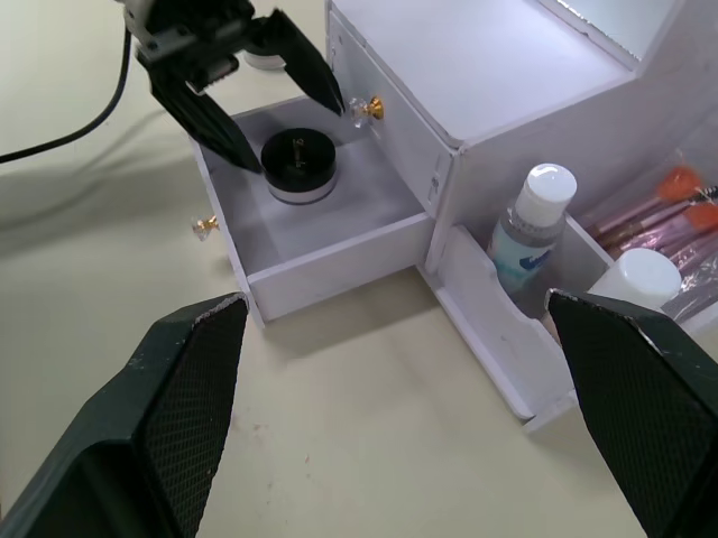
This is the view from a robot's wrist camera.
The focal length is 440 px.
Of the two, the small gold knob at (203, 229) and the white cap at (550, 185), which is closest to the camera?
white cap
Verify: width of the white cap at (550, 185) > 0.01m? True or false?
True
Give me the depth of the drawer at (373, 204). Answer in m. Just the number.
0.319
